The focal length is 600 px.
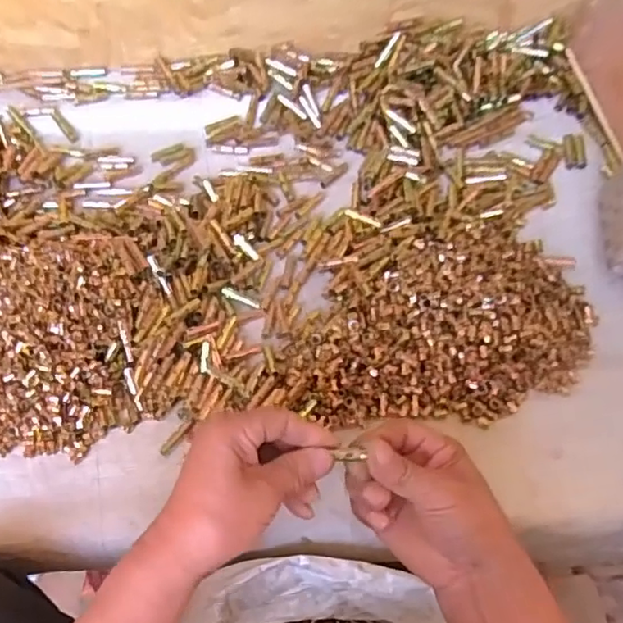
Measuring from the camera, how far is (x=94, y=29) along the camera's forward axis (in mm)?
719

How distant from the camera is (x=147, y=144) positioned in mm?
720

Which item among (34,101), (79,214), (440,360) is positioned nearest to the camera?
(440,360)

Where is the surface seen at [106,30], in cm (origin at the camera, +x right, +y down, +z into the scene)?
(-23.8, -30.6, 72.3)

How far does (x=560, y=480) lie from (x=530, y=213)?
29.4cm

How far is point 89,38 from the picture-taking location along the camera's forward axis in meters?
0.725

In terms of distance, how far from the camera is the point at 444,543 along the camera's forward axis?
1.292 feet

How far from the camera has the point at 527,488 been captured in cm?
53.1

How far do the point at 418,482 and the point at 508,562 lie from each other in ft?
0.263

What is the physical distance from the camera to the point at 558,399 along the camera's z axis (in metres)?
0.568

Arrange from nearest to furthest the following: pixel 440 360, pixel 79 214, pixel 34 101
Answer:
1. pixel 440 360
2. pixel 79 214
3. pixel 34 101

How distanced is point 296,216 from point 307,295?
0.106 meters

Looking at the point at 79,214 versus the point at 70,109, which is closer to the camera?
the point at 79,214

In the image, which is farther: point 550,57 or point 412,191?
point 550,57

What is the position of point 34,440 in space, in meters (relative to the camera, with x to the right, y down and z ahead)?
(-0.243, 0.113, 0.482)

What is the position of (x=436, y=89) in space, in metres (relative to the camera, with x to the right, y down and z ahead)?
(0.131, -0.237, 0.784)

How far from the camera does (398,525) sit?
1.296 ft

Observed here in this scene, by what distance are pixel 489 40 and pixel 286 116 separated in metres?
0.253

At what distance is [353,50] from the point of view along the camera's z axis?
2.617 feet

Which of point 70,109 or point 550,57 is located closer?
point 70,109

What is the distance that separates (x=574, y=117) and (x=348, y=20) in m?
0.269

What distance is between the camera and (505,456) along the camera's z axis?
54.4cm

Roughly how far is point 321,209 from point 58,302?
30.0 cm
